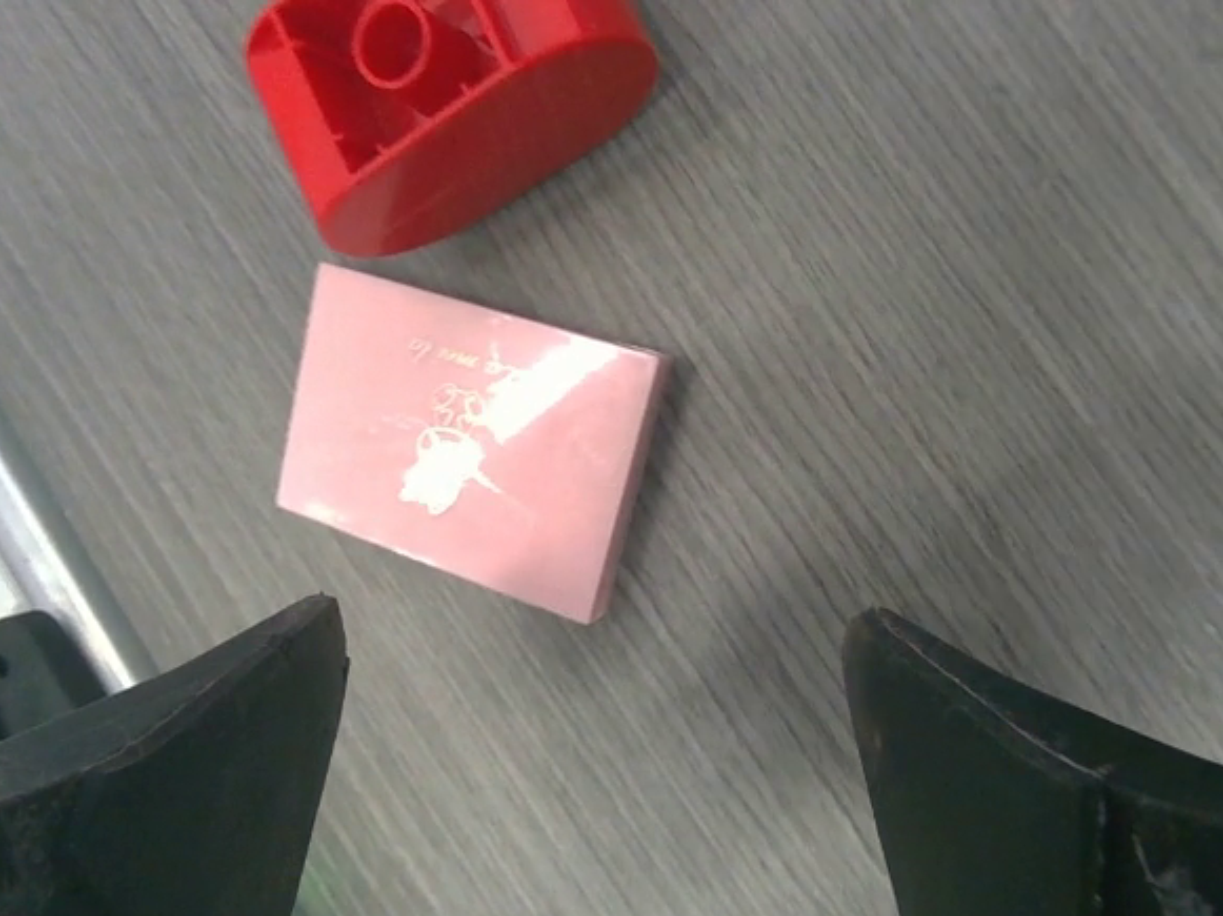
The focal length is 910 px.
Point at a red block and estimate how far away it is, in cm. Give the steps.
Position in the image: (445, 95)
Opposite edges: (274, 129), (619, 129)
Apparent size = 619 - 274 = 345 px
Real size: about 5.8 cm
Distance from the camera = focal length * real size / apparent size = 910 * 5.8 / 345 = 15.3 cm
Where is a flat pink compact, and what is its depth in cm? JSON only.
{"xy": [470, 468], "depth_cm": 17.4}
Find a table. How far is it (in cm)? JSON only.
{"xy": [1034, 380], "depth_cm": 14.9}
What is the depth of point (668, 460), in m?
0.172
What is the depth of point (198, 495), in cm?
21.2
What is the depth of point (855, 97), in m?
0.152
